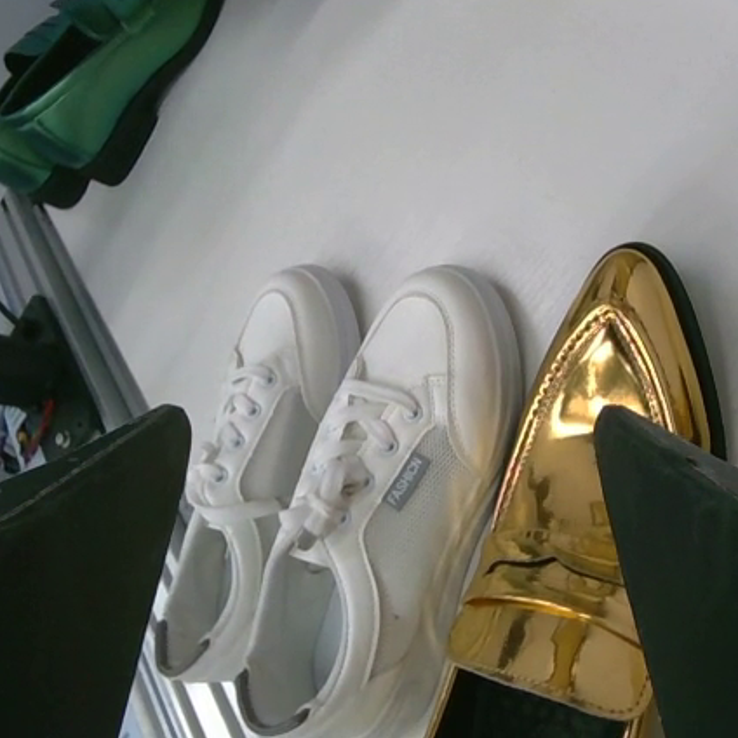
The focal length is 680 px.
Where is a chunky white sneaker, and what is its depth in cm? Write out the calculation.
Pixel: (296, 343)
Edges: (176, 677), (322, 271)
Size in the image = sqrt((322 - 176)**2 + (677 - 271)**2) = 431 px
True size ~ 23.0 cm
Depth = focal length * true size / size in the image = 680 * 23.0 / 431 = 36.3 cm
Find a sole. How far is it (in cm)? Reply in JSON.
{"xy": [122, 150], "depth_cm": 62.7}
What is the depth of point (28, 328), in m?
0.681
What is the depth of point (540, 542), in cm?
25.9
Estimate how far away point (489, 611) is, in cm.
25.2
